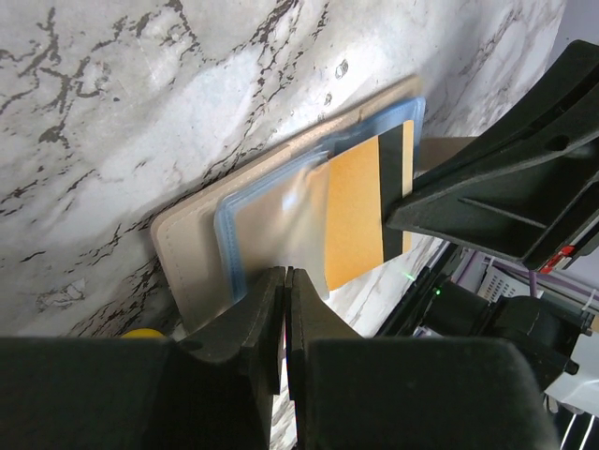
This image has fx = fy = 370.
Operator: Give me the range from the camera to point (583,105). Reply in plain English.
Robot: Its depth is about 0.160 m.
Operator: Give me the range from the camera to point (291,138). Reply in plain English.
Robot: Its depth is about 0.139 m.
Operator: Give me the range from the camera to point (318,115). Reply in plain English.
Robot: Its depth is about 0.145 m.
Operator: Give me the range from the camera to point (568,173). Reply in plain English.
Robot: Its depth is about 0.174 m.
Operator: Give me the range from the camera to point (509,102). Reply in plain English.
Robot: Its depth is about 0.373 m.
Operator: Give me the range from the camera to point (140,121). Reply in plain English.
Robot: Its depth is about 0.092 m.
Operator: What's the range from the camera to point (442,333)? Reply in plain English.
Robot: The camera is 0.419 m from point (442,333).
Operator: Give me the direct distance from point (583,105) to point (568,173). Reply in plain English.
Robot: It comes to 0.031 m.
